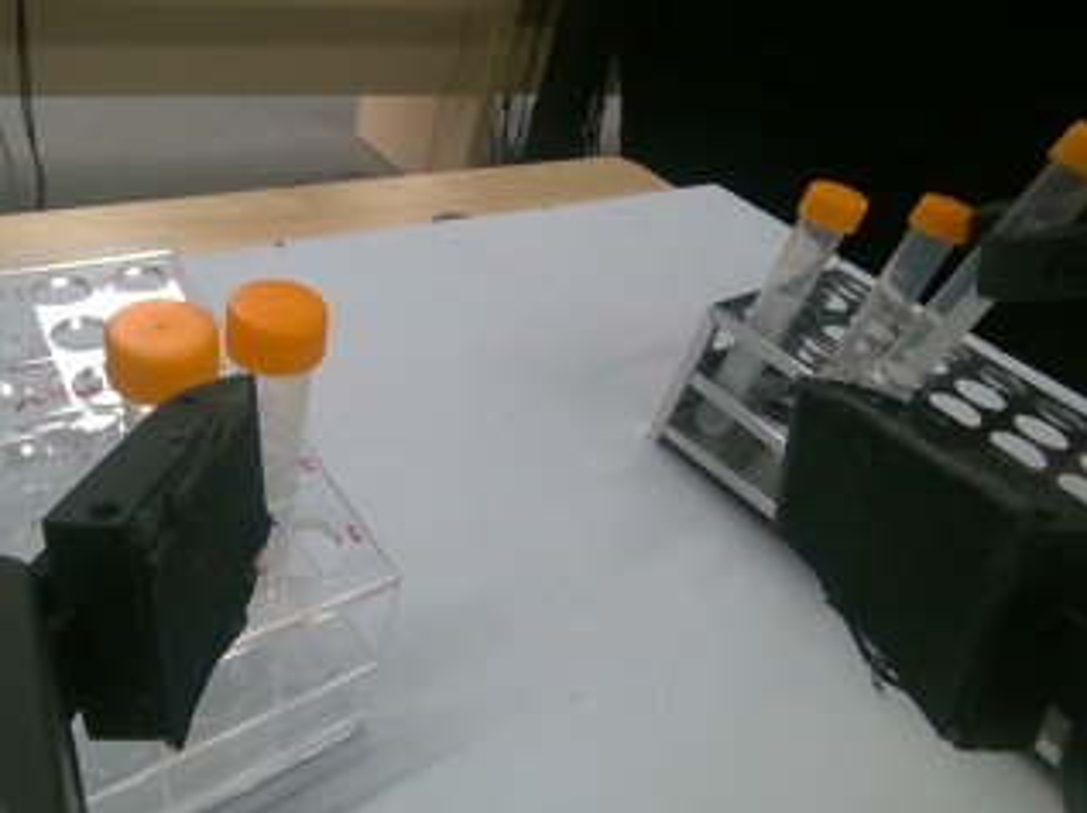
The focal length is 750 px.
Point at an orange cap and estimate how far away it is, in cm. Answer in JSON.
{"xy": [159, 337], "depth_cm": 13.8}
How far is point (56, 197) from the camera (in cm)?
171.6
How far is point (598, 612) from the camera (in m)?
0.264
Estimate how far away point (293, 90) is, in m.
1.574
